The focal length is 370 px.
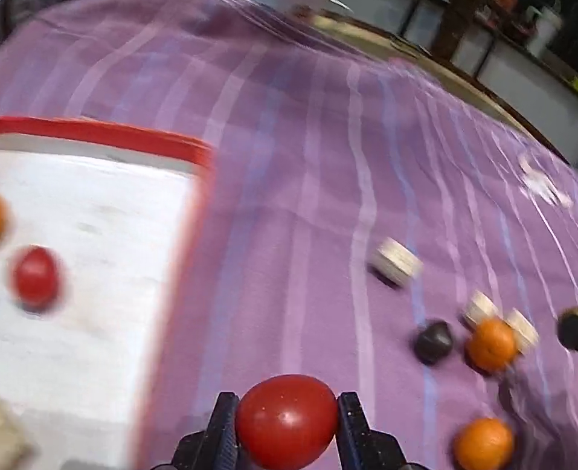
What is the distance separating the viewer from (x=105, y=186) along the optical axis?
23.5cm

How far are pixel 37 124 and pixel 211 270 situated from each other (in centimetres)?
18.5

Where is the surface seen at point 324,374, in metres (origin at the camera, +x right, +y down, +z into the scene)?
(0.020, 0.075, 0.190)

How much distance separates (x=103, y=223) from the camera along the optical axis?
21.5 centimetres

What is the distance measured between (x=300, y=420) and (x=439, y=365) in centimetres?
15.3

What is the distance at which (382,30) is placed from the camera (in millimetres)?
891

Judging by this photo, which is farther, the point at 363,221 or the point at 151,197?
the point at 363,221

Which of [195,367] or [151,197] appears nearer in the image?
[195,367]

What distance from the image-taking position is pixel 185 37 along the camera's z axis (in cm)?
39.3

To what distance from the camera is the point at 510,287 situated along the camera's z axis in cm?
28.4

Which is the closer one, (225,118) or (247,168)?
(247,168)

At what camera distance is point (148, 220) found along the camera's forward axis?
22.6 cm

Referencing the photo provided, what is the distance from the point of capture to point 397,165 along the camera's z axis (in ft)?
1.131

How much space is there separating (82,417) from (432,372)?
0.661 ft

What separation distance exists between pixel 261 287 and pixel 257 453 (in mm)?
126

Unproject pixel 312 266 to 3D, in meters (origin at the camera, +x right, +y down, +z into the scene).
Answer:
(0.015, 0.020, 0.235)

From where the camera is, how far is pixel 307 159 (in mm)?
304

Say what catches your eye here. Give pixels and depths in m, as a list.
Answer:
- tomato [286, 423]: 0.093 m
- red tray [97, 128]: 0.237 m
